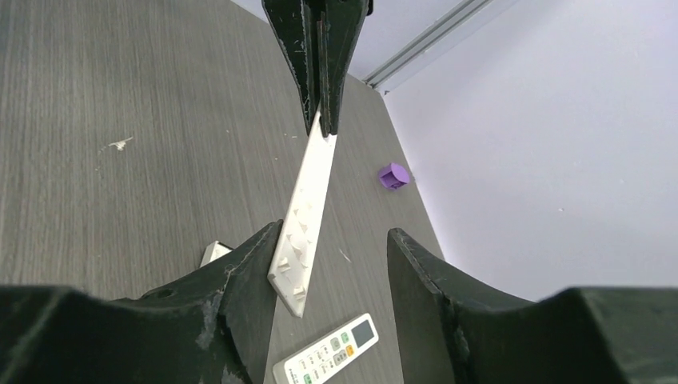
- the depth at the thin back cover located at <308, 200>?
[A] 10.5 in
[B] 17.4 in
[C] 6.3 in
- C
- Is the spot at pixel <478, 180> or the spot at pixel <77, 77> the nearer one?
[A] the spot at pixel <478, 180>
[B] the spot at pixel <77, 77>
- B
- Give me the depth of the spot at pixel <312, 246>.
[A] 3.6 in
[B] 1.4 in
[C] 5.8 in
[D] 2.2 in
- C
